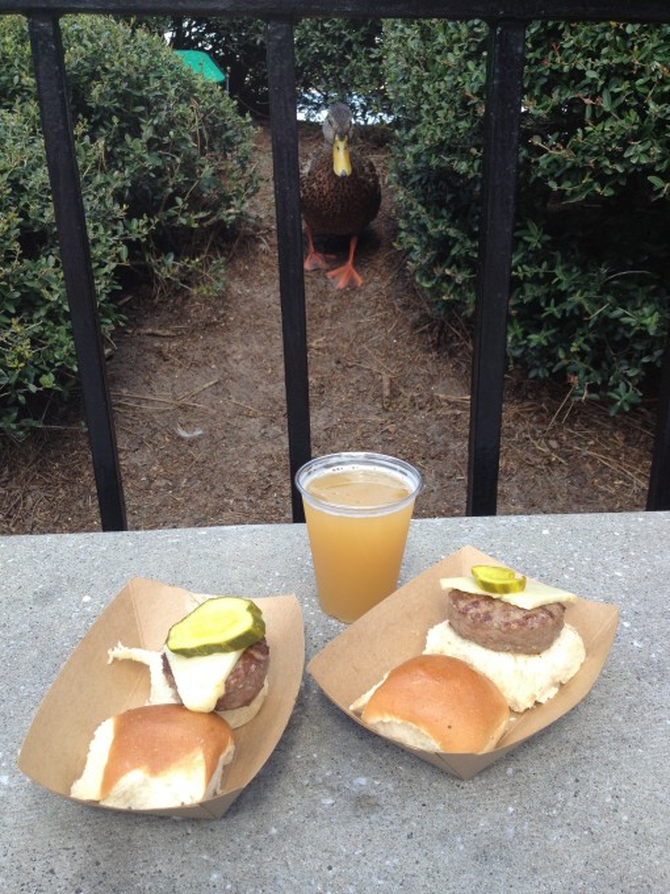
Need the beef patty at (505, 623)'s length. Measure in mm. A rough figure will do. 61 millimetres
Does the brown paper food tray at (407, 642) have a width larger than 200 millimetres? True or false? false
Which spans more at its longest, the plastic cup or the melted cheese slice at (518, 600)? the plastic cup
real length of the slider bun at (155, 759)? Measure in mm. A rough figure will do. 79 millimetres
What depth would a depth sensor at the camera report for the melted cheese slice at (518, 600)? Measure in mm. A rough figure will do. 683 millimetres
